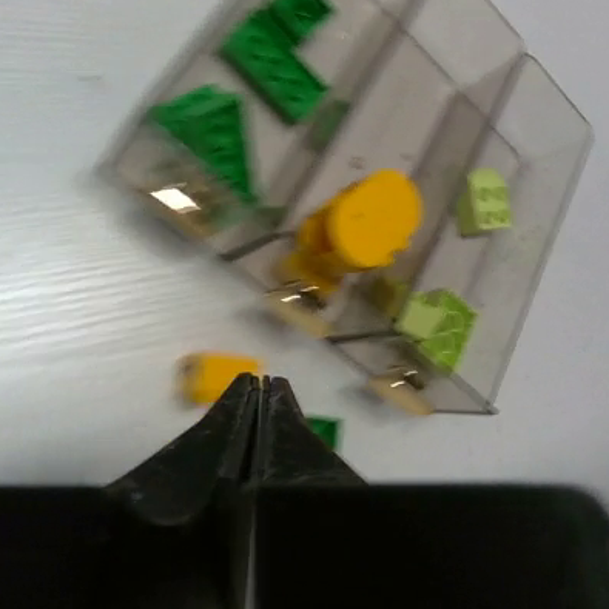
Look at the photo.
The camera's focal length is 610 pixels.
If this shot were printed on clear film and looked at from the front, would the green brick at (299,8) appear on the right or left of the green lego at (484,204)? left
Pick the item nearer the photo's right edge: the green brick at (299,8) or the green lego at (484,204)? the green lego
